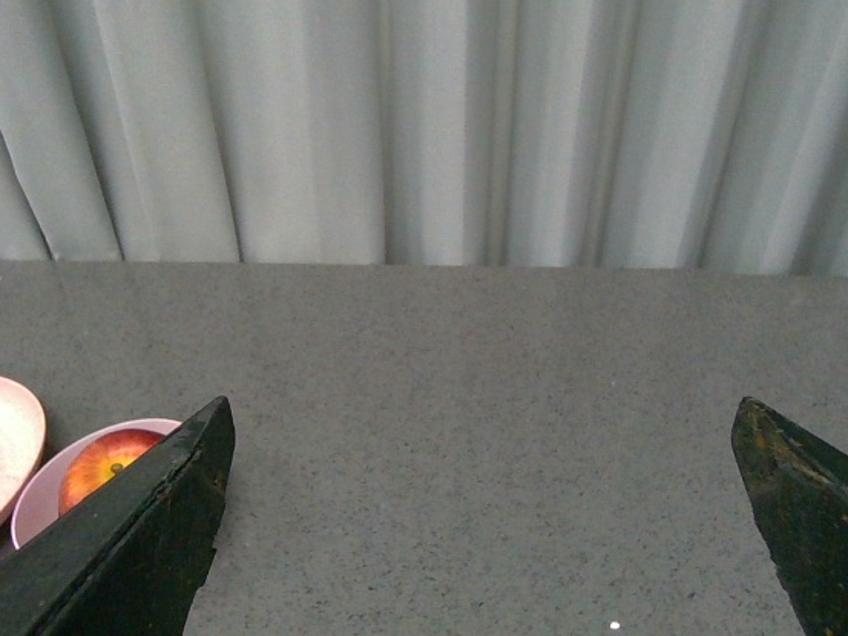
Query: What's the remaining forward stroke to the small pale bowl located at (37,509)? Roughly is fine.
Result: About 18 centimeters, forward only.
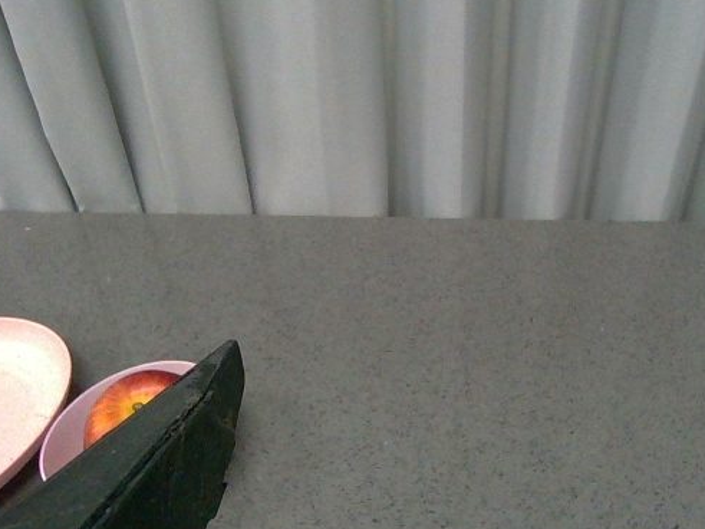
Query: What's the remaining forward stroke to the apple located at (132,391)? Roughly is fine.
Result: About 20 centimeters, forward only.
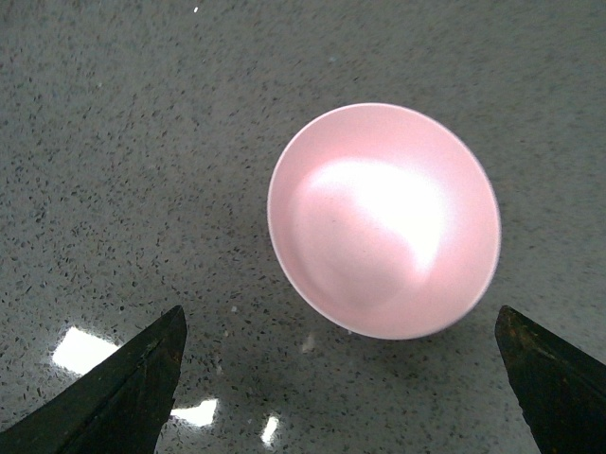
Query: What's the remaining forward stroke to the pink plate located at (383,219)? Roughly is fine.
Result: About 12 centimeters, forward only.
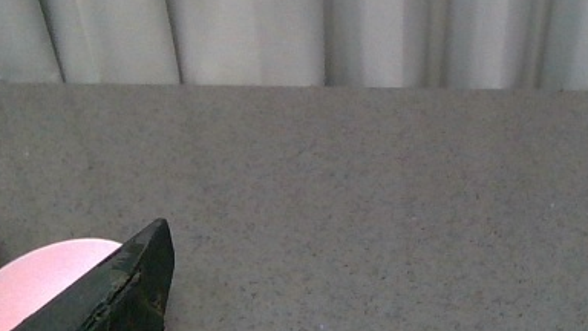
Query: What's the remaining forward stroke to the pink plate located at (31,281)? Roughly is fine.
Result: About 23 centimeters, forward only.
